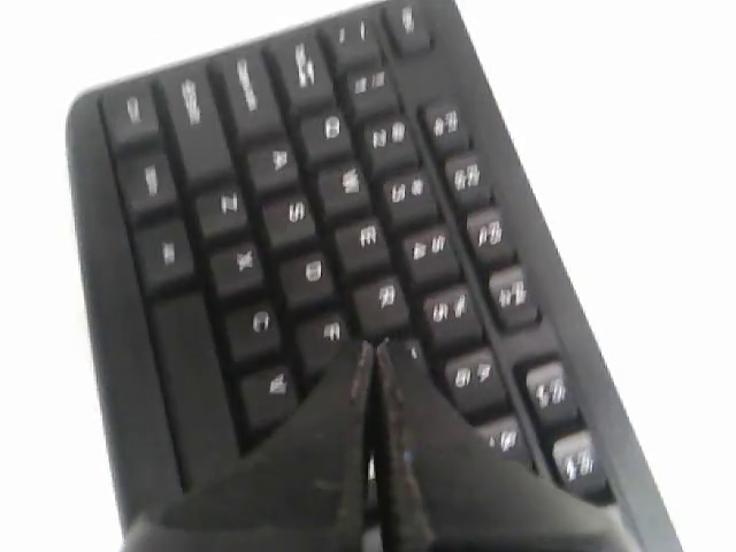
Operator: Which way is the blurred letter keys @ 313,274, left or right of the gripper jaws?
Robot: The answer is left.
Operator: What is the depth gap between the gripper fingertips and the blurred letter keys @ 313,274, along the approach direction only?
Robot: About 5.8 cm.
